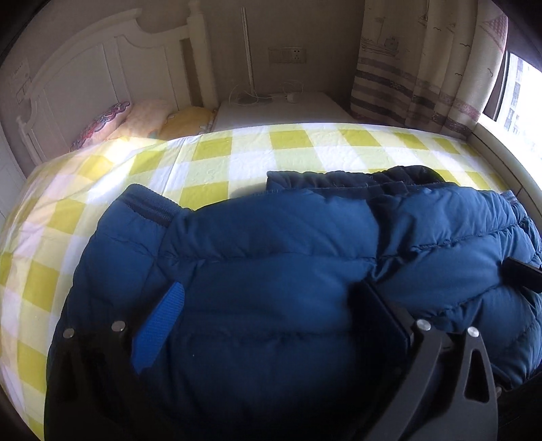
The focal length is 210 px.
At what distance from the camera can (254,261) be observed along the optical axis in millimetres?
114

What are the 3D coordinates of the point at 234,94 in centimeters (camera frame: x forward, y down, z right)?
(84.7, -61.0, -16.7)

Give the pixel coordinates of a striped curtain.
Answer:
(423, 67)

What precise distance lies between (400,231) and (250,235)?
9.1 centimetres

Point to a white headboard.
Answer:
(101,67)

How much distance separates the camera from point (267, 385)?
72 millimetres

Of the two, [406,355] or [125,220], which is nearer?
[406,355]

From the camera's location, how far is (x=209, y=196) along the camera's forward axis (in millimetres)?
220

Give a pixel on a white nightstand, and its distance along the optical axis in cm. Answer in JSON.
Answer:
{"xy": [281, 108], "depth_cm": 72.6}

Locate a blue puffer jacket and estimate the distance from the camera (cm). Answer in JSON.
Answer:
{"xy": [271, 237], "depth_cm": 11.9}

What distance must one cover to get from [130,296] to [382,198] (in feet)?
0.568

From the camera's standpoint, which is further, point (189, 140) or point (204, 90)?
point (204, 90)

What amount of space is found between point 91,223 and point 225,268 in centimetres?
23.4

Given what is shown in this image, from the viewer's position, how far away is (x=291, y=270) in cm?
10.7

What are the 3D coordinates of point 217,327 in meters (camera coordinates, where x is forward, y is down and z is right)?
(0.092, 0.051, -0.026)

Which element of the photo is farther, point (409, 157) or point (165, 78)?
point (165, 78)

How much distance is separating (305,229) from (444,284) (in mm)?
93

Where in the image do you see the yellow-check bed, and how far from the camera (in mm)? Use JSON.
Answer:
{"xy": [254, 163], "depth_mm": 254}

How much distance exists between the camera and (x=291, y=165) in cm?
24.8

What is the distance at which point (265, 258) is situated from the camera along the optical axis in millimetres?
114

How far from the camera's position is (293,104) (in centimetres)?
74.6

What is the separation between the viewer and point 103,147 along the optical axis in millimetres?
283
